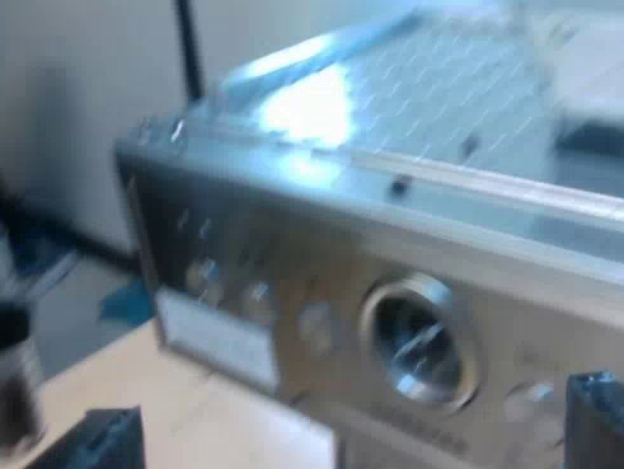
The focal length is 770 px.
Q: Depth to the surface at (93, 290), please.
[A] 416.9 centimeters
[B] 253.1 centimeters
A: B
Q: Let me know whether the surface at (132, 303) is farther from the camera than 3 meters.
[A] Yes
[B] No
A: B
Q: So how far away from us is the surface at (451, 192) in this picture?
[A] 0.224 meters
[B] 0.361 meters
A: A
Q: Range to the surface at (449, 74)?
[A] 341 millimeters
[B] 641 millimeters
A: A
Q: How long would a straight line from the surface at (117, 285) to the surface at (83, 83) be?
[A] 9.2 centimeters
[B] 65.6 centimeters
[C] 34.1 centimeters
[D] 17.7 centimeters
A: B
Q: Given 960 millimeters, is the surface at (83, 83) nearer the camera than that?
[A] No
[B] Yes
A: A
